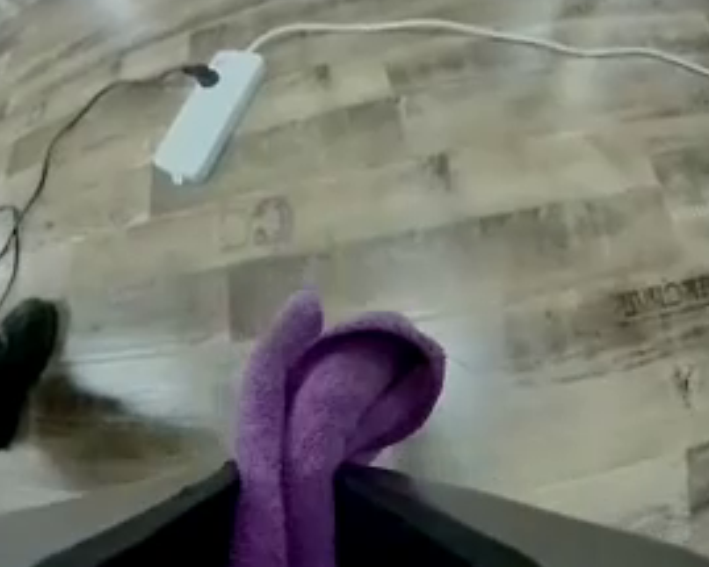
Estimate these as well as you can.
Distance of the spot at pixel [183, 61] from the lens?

610 millimeters

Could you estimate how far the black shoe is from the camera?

461 millimeters

